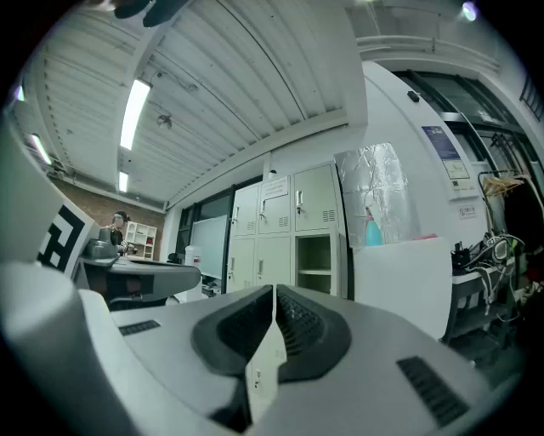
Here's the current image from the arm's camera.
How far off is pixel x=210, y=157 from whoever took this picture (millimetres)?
Around 2117 millimetres
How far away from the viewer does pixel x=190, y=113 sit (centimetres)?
Around 124.9 centimetres
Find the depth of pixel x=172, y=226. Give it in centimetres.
Around 332.3 centimetres
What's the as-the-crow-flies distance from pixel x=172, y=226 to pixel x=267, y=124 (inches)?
Around 150.3 inches
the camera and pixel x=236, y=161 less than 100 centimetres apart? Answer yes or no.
No
